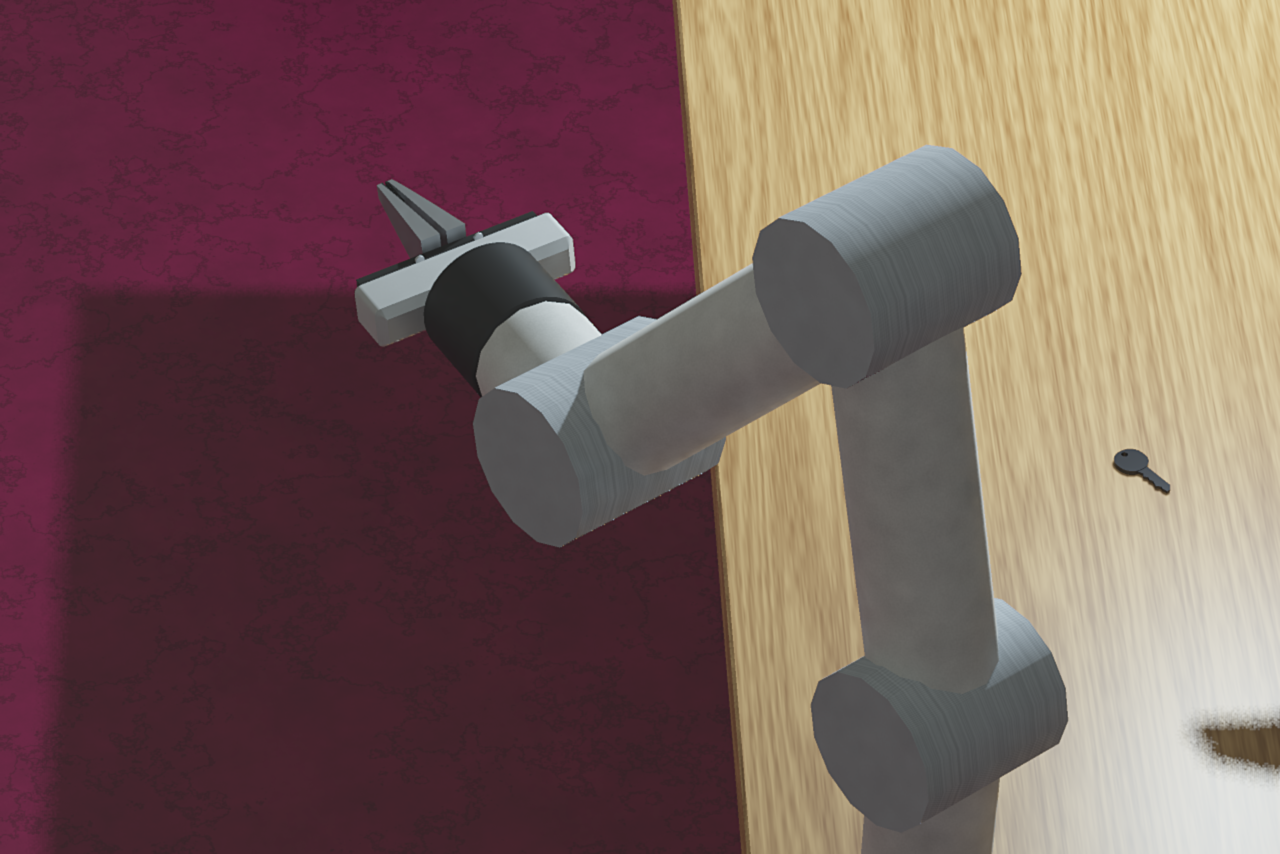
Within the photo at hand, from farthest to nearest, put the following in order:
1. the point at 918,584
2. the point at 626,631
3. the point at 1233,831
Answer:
1. the point at 626,631
2. the point at 1233,831
3. the point at 918,584

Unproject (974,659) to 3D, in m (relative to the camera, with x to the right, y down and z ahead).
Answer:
(0.160, 0.111, 2.624)

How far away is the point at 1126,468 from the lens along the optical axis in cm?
310.9

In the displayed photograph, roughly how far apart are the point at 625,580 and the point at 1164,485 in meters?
1.07

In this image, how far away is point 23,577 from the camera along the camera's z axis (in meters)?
4.10

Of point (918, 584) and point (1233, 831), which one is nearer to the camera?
point (918, 584)

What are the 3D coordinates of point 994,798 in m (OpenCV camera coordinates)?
(0.173, 0.182, 2.684)

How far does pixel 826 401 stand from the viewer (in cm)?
315.1

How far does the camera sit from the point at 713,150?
10.937 feet

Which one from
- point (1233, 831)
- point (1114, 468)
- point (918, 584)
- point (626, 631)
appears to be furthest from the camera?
point (626, 631)

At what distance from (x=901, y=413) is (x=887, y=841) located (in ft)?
0.83

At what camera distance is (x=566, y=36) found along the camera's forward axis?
4.66m

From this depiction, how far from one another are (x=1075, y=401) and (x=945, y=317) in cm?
64.1

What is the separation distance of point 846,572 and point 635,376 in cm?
42.3

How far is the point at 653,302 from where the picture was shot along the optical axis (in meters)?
4.38

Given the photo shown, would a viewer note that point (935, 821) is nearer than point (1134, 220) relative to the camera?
Yes

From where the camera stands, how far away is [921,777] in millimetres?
2616

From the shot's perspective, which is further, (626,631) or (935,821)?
(626,631)

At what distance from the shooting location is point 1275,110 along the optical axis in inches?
133.20

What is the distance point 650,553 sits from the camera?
414.5 cm

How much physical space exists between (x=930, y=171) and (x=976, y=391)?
0.64 m

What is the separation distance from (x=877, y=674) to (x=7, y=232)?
192.4 centimetres

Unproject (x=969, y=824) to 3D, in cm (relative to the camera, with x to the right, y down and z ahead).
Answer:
(16.1, 19.4, 267.8)
